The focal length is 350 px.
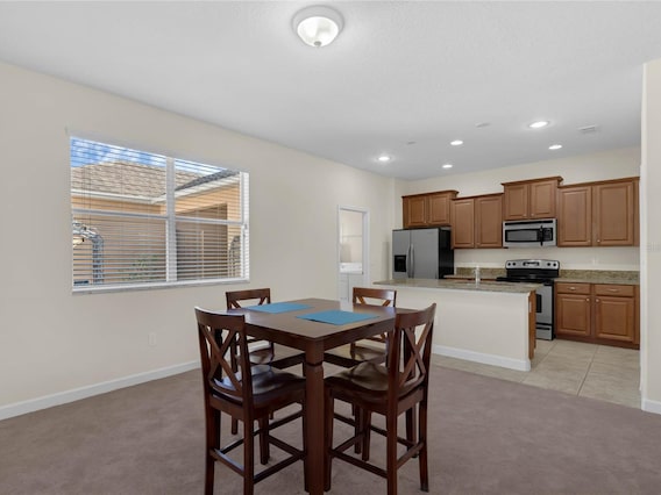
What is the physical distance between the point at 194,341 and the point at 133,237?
1253mm

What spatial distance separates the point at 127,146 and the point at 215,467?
110 inches

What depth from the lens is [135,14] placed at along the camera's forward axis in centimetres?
207

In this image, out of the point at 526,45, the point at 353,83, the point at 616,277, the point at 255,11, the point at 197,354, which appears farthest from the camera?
the point at 616,277

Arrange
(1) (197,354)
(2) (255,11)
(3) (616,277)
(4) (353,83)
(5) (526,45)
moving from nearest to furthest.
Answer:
1. (2) (255,11)
2. (5) (526,45)
3. (4) (353,83)
4. (1) (197,354)
5. (3) (616,277)

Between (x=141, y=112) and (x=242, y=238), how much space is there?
1682mm

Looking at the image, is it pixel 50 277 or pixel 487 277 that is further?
pixel 487 277

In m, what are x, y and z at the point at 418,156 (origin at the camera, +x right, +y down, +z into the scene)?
(1.28, -1.34, 5.27)

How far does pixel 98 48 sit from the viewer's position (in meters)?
2.39

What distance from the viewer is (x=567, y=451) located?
228 cm

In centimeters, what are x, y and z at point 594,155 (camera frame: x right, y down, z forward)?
(380, -134, 532)

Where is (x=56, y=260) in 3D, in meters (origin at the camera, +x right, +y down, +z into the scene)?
(-2.23, 0.11, 2.79)

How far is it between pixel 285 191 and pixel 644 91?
11.7ft

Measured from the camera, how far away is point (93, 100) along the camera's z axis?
2.98m

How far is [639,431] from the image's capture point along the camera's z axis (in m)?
2.54

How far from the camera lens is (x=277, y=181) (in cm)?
459

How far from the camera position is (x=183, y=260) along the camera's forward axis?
3684 millimetres

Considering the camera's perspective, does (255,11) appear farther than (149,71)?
No

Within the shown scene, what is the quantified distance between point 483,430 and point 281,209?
3.24m

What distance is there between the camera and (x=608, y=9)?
215 centimetres

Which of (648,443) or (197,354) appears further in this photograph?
(197,354)

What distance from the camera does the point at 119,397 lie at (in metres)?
2.95

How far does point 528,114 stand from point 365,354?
304 cm
